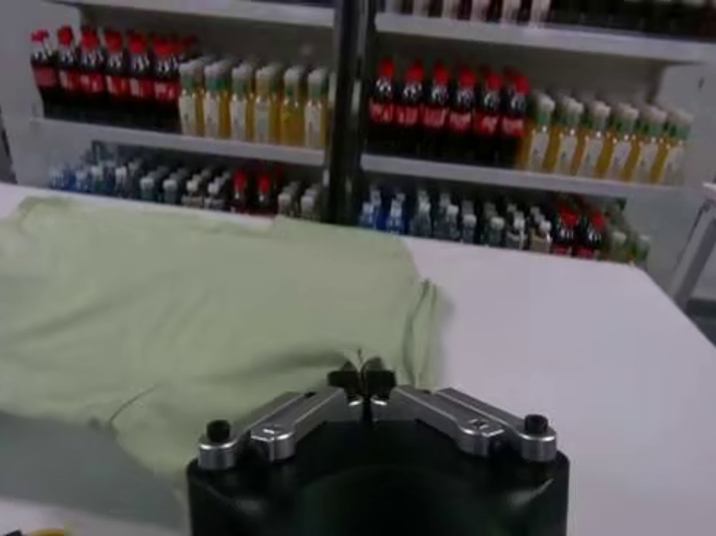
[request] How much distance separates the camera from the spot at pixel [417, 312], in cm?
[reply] Roughly 50.4 cm from the viewpoint.
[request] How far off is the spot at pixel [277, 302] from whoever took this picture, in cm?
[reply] It's 51.1 cm away.
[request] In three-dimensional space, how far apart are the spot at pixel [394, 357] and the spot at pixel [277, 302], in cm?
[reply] Best guess: 14.4 cm.
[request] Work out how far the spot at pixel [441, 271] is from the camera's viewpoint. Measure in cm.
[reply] I'd say 60.9 cm.
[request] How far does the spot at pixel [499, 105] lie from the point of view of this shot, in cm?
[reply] It's 132.0 cm away.
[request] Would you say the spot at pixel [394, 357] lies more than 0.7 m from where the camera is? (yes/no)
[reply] No
